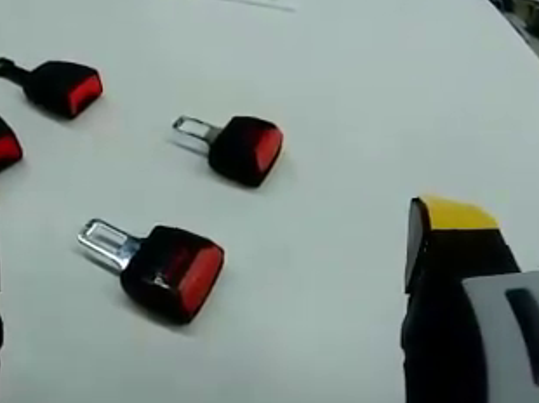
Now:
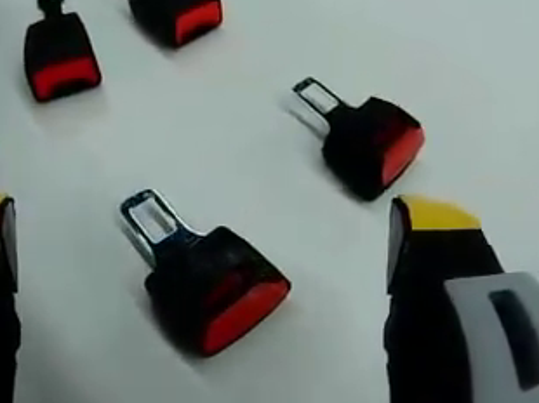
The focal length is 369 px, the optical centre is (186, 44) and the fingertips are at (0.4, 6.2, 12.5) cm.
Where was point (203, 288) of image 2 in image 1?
[165, 268]
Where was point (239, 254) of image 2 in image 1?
[179, 239]
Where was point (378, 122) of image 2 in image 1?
[243, 132]
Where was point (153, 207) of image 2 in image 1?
[103, 229]
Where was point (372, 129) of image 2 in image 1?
[240, 137]
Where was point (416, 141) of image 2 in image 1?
[277, 137]
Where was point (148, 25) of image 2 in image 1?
[44, 104]
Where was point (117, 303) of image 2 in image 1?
[97, 304]
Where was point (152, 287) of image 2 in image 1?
[125, 282]
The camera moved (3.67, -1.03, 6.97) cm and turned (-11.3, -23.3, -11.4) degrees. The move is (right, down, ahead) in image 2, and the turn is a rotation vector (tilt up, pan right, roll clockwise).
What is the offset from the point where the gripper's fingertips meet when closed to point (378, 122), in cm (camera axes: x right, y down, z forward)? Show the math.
In image 1: (243, 132)
Lens distortion: too large to triangulate
Depth ≈ 19.0 cm
Right of the camera ≈ 11.1 cm
Down from the camera ≈ 4.5 cm
From the fingertips = (right, down, depth) - fingertips = (11.1, 4.5, 19.0) - (0.4, 6.2, 12.5) = (10.7, -1.7, 6.5) cm
Is that point where the fingertips would close? no
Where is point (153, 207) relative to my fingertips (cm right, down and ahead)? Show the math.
In image 1: (103, 229)
Lens distortion: too large to triangulate
Depth ≈ 18.6 cm
Right of the camera ≈ -1.8 cm
Down from the camera ≈ 8.9 cm
From the fingertips = (right, down, depth) - fingertips = (-1.8, 8.9, 18.6) - (0.4, 6.2, 12.5) = (-2.2, 2.7, 6.1) cm
Is that point where the fingertips would close? no
